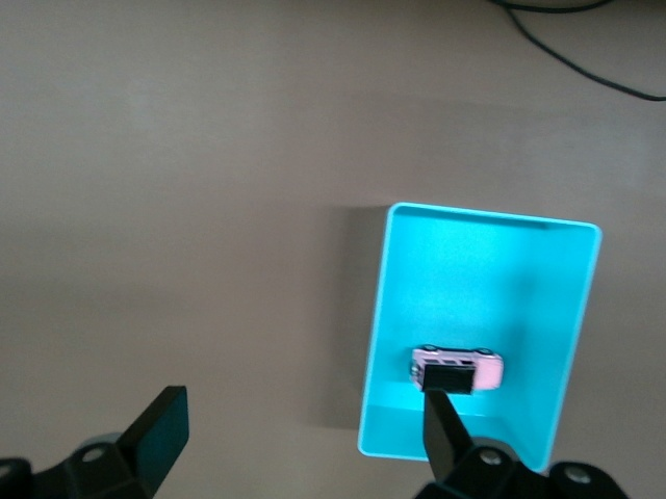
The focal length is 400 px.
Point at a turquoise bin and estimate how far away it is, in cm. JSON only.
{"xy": [495, 281], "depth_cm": 54.0}
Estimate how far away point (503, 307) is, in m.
0.545
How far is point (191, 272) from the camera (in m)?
0.537
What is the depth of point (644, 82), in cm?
49.5
